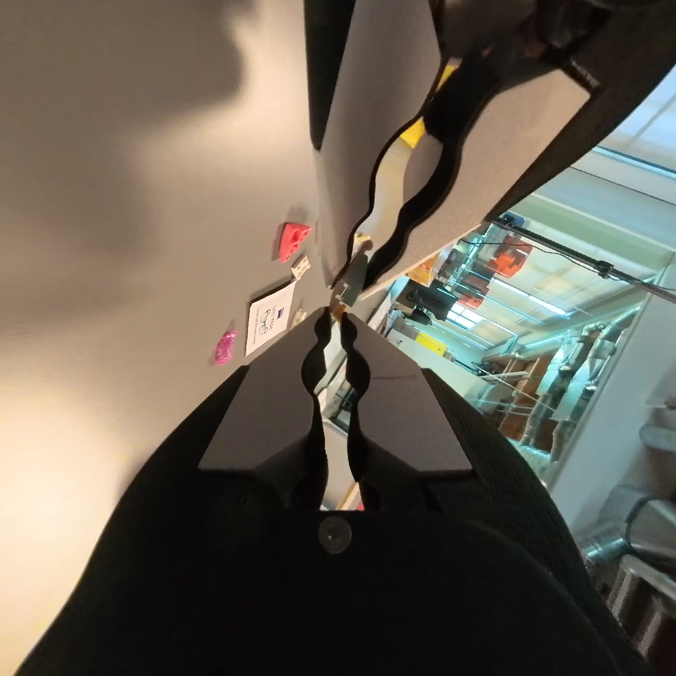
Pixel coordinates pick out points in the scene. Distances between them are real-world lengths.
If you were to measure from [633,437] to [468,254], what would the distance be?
2.985 meters

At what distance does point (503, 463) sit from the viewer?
6.6cm

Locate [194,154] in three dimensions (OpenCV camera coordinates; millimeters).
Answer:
(-56, -72, 111)

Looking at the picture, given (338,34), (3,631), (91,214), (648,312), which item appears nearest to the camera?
(338,34)

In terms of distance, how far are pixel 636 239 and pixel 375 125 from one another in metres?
4.242

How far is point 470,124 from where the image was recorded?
0.265 feet

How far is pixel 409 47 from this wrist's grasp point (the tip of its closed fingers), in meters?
0.103

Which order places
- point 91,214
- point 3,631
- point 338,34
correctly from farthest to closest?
point 3,631, point 91,214, point 338,34

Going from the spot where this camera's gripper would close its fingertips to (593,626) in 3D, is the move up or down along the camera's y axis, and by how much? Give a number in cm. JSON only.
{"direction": "down", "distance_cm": 5.7}

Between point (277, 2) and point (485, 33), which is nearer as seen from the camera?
point (485, 33)

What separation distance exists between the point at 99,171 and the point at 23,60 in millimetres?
26

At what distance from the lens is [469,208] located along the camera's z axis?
0.099 metres

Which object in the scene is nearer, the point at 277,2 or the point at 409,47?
the point at 409,47

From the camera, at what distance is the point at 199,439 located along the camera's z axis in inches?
2.83

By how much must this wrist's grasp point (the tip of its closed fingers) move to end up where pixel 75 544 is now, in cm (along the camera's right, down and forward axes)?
(-16.0, 14.0, 2.0)

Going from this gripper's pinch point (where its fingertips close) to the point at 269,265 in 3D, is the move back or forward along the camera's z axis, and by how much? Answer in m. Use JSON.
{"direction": "forward", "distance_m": 0.040}

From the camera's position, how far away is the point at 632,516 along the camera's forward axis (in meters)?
2.146

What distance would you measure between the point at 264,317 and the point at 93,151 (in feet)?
0.455

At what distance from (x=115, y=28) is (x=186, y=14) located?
0.077ft

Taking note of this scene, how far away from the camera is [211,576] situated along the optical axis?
0.045 metres

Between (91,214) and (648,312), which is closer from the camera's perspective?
(91,214)

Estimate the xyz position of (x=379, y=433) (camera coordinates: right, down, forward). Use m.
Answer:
(0.011, 0.025, 0.073)

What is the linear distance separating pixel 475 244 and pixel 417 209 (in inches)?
177.30

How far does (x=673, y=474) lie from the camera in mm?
2347

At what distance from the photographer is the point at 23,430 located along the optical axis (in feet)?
0.363

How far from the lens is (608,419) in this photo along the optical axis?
250.9cm

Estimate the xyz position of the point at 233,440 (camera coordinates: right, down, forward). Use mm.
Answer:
(-26, 26, 72)
